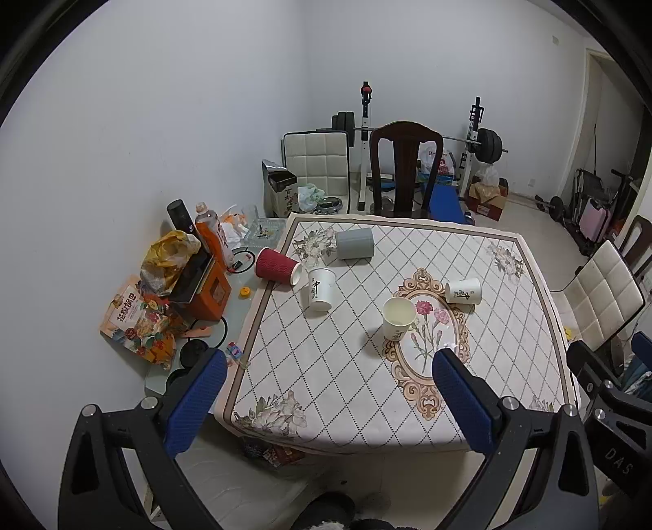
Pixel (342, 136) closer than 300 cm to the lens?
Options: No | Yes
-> Yes
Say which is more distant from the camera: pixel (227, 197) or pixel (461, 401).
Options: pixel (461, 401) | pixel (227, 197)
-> pixel (227, 197)
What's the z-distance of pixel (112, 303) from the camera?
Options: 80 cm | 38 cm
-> 38 cm
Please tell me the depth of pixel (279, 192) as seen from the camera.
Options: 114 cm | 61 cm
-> 114 cm
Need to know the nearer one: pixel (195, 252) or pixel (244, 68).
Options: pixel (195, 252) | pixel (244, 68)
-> pixel (195, 252)
